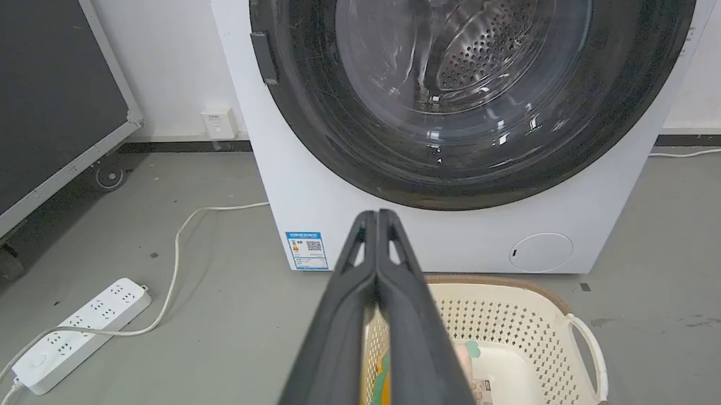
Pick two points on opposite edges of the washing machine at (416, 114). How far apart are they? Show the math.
Actual size: about 59.6 cm
Edge pixels: (239, 114), (666, 114)
Apparent size = 666 - 239 = 427 px
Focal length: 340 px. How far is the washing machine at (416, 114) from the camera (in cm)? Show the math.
Depth = focal length * actual size / apparent size = 340 * 59.6 / 427 = 47.5 cm
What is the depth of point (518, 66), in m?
0.462
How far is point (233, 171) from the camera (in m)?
1.108
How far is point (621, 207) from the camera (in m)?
0.560
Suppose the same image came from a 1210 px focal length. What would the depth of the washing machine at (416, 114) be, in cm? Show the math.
Depth = focal length * actual size / apparent size = 1210 * 59.6 / 427 = 168.9 cm
